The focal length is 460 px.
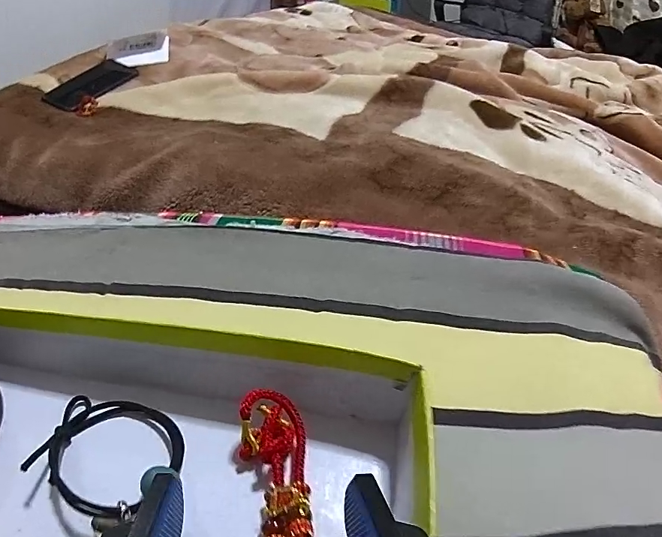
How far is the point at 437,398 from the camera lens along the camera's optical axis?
170 mm

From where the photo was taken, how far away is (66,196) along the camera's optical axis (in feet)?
1.466

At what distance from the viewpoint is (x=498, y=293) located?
0.718 ft

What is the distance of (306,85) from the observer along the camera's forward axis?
659 mm

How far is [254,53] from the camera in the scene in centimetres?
81.1

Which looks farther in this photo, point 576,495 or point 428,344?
point 428,344

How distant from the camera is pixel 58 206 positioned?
1.471 ft

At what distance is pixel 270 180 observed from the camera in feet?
1.334

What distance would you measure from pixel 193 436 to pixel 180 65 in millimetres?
754

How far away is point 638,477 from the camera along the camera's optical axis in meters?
0.141

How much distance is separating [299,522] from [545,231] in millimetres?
381

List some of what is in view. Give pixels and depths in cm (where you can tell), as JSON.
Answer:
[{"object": "bed", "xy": [413, 115], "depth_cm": 60.5}, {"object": "green-rimmed tray", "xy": [422, 438], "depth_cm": 12.3}, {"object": "red knotted charm", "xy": [279, 467], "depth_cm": 13.5}, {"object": "black cord bracelet", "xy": [113, 460]}]

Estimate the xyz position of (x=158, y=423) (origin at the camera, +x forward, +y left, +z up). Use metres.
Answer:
(0.145, 0.059, -0.053)

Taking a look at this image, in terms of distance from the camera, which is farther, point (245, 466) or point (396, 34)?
point (396, 34)

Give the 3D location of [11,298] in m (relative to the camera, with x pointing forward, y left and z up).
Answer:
(0.197, 0.162, -0.008)

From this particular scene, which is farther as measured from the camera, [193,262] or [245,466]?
[193,262]

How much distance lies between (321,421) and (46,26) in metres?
1.671
